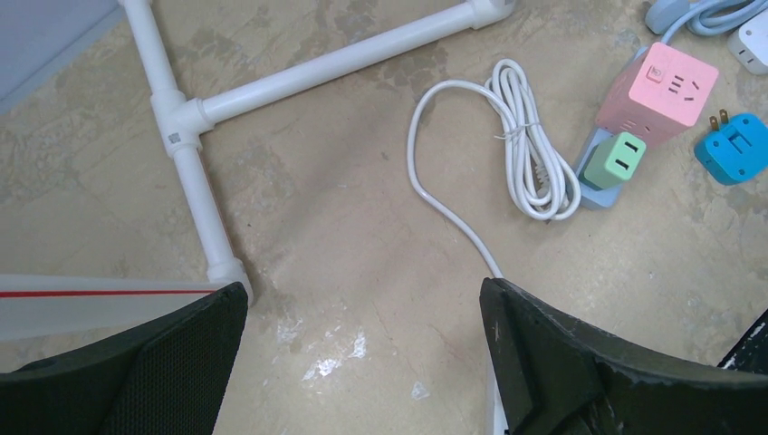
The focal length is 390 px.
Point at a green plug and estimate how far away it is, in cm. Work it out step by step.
Pixel: (617, 154)
Edge pixels: (598, 190), (629, 133)
Apparent span = √((629 − 598)² + (190 − 133)²) = 65 px
Real span ≈ 5.4 cm
Depth = focal length × real span ÷ apparent span = 390 × 5.4 ÷ 65 = 32.4 cm
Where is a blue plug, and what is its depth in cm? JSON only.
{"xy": [732, 151], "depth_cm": 38.2}
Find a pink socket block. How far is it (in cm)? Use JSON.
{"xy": [651, 108], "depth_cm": 31.8}
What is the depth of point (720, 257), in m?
0.380
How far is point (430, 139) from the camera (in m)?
0.407
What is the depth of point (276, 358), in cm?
37.3
